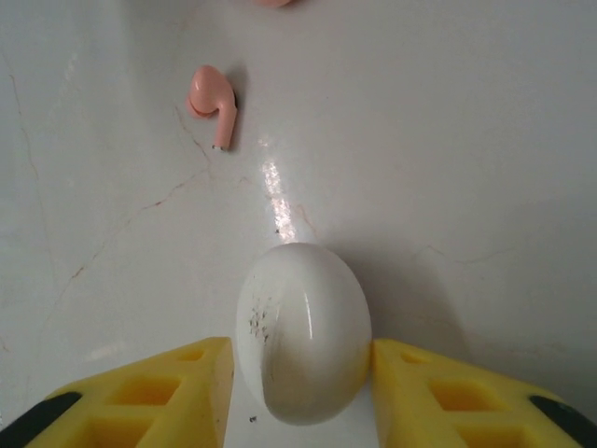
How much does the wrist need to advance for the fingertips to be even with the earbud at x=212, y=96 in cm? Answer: about 7.6cm
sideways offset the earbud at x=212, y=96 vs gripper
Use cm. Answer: left: 3.4cm
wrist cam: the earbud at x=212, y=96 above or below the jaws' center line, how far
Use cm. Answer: up: 5.3cm
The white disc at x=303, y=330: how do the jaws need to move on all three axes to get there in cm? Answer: right: 0.0cm, up: 0.9cm and back: 0.1cm
